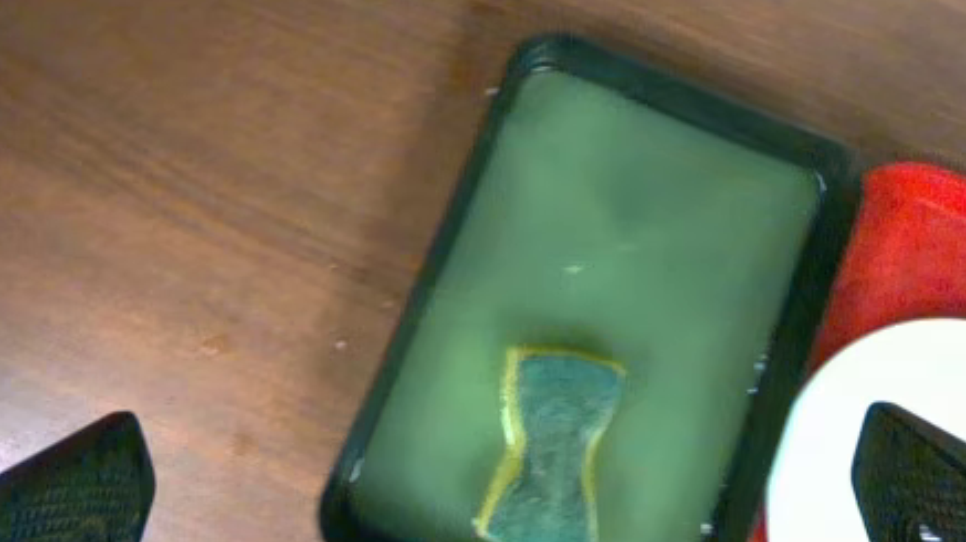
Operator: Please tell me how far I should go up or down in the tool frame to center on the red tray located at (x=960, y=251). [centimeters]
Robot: Go 12.6 centimeters down.
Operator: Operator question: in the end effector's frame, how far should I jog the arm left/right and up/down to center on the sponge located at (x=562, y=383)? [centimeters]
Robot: It's 2.7 centimeters right and 16.0 centimeters down.
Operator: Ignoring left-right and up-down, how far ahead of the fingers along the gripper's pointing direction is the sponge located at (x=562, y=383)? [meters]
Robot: It's 0.198 meters.
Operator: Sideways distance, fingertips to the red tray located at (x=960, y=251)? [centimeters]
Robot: About 24.6 centimeters right, I think.
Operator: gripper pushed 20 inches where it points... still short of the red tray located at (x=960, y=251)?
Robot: No.
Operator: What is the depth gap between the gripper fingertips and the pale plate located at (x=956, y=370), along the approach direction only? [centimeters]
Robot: About 22.4 centimeters along the axis.
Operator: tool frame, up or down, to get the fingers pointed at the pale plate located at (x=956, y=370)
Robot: Move the gripper down.
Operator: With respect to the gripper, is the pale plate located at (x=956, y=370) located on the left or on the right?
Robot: Right, no doubt.
